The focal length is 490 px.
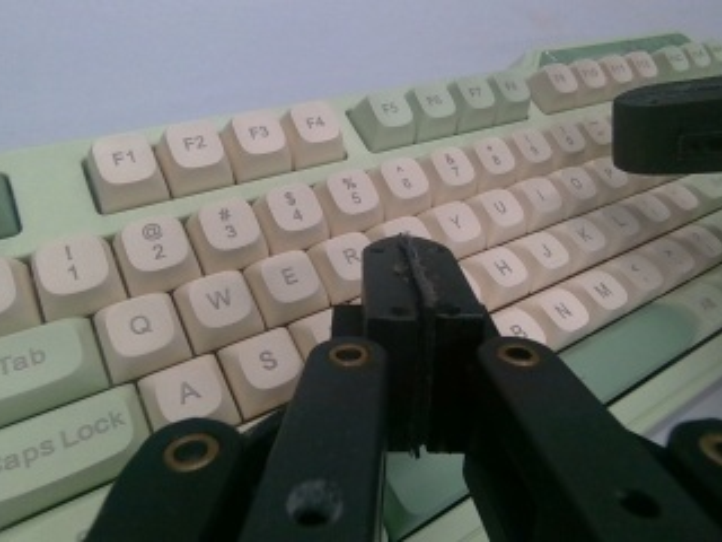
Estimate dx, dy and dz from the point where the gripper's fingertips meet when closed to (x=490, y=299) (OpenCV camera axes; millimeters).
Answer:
(30, 6, 30)

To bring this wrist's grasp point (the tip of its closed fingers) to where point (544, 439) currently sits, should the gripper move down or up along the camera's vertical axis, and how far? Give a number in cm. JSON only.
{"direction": "down", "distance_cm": 1.7}

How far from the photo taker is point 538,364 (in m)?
0.07

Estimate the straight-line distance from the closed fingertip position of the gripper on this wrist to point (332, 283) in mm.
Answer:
25

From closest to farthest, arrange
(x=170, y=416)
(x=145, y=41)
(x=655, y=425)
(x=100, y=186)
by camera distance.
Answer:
(x=170, y=416) < (x=100, y=186) < (x=655, y=425) < (x=145, y=41)

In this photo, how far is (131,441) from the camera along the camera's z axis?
0.321 ft

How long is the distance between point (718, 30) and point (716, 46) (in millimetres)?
171

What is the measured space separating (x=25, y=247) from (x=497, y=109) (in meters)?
0.16

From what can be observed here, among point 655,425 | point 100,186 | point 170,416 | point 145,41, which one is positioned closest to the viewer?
point 170,416

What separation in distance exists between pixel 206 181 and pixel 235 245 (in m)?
0.02

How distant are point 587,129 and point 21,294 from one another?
194 mm

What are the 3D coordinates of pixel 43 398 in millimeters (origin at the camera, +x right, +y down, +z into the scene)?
(-66, 27, 100)

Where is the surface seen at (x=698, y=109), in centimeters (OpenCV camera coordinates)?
(9.4, -4.5, 13.7)

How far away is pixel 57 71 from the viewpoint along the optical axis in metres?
0.19

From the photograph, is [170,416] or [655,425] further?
[655,425]

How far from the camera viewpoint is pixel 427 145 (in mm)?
173

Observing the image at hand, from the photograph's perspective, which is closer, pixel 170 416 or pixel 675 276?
pixel 170 416

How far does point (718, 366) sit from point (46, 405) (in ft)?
0.63

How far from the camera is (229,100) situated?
0.21 metres

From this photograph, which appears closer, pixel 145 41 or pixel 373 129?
pixel 373 129

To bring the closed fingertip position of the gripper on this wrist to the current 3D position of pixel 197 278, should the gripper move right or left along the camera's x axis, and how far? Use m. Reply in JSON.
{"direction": "left", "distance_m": 0.049}

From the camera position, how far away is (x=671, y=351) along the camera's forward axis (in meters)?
0.15

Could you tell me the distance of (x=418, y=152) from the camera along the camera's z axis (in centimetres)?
17.0

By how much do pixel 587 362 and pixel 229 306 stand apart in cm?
10.0

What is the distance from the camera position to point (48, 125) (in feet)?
0.58

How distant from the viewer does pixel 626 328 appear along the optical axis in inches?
5.94

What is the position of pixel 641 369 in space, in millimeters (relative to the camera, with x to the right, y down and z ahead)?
(82, 29, 144)
